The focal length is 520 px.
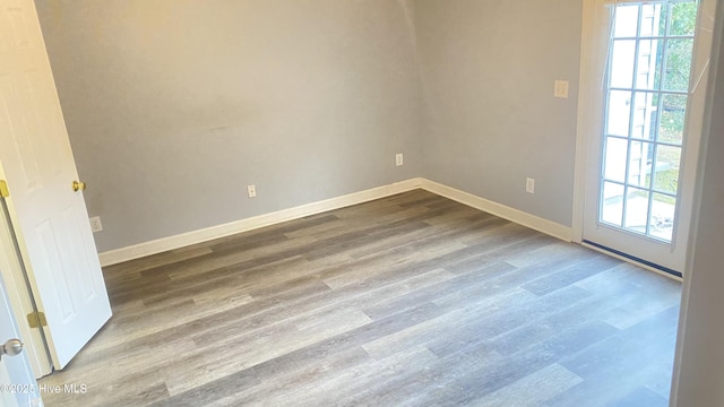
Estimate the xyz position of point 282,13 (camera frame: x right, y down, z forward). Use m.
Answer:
(-0.65, -1.54, 4.21)

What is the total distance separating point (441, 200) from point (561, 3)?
2.03 meters

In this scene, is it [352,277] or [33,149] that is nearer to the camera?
[33,149]

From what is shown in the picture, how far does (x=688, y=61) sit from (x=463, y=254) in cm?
181

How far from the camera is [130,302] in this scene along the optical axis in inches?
134

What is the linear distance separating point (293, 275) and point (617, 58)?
2.55 metres

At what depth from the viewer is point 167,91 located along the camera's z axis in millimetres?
3934

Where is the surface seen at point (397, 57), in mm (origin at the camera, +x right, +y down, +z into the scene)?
(333, -1371, 4867)

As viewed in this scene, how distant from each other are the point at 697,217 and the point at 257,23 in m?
3.94

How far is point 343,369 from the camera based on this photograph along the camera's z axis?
2578 millimetres

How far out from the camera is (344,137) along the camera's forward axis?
4.80 meters

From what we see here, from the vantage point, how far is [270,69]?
428 centimetres

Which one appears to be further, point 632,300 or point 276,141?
point 276,141

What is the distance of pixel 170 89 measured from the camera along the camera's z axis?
155 inches

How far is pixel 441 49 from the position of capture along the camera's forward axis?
4.63 m

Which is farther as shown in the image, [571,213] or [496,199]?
[496,199]

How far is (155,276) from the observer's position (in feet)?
12.3

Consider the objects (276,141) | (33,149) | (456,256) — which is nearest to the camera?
(33,149)

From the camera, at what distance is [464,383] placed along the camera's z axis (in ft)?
7.91

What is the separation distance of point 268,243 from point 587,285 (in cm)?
238

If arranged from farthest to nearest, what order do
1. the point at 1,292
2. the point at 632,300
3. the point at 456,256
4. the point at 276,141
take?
the point at 276,141 → the point at 456,256 → the point at 632,300 → the point at 1,292

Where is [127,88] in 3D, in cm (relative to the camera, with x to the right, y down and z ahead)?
(-171, -84, 379)

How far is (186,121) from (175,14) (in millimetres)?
788
